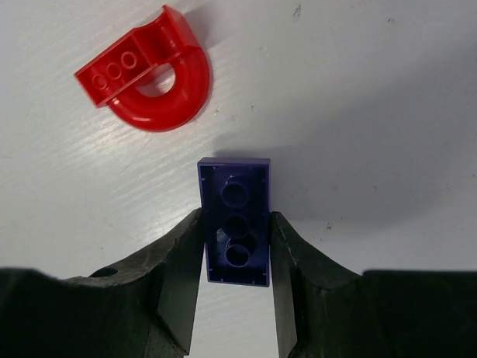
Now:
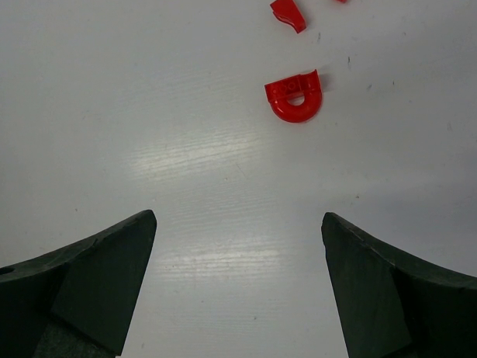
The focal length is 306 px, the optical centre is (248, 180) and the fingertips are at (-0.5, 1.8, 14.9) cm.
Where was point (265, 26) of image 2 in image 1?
out of view
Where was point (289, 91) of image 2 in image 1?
[130, 72]
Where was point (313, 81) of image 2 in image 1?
[173, 32]
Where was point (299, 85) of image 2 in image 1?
[143, 52]
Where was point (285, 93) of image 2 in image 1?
[122, 78]
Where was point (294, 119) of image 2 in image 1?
[170, 121]
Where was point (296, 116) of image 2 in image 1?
[173, 112]
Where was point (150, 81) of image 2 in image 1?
out of view
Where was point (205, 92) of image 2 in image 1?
out of view
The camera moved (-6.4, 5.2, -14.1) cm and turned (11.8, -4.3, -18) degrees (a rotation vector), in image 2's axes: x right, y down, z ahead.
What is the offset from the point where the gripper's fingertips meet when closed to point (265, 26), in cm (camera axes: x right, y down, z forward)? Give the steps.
Match in image 1: out of view, so can't triangulate
Depth by eye ≈ 29.2 cm
Right of the camera = (x − centre x) × depth ÷ focal length = (265 − 248) × 29.2 ÷ 306 = 1.6 cm
Down from the camera = (y − centre y) × depth ÷ focal length = (26 − 180) × 29.2 ÷ 306 = -14.7 cm
From the fingertips = (right, down, depth) − fingertips = (1.6, -14.7, 29.2) − (-0.5, 1.8, 14.9) = (2.1, -16.5, 14.3) cm
Is that point where the fingertips would close? no
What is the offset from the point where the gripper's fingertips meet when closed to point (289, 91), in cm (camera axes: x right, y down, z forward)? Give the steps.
Match in image 1: (130, 72)
Lens distortion: small
With the camera's turn undone = (130, 72) rotated by (-11.8, 4.3, 18) degrees = (188, 115)
Parallax in x = 188 − 289 = -101 px
Pixels from centre = 188 − 248 = -60 px
Depth = (focal length × move right − pixels from centre × move ahead) ÷ parallax = (306 × (-6.4) − (-60) × (-14.1)) ÷ (-101) = (-1958.4 − 846) ÷ (-101) = -2804.4 ÷ (-101) = 27.8 cm
Right of the camera = (x − centre x) × depth ÷ focal length = (289 − 248) × 27.8 ÷ 306 = 3.7 cm
Down from the camera = (y − centre y) × depth ÷ focal length = (91 − 180) × 27.8 ÷ 306 = -8.1 cm
From the fingertips = (right, down, depth) − fingertips = (3.7, -8.1, 27.8) − (-0.5, 1.8, 14.9) = (4.2, -9.9, 12.9) cm
Is that point where the fingertips would close? no
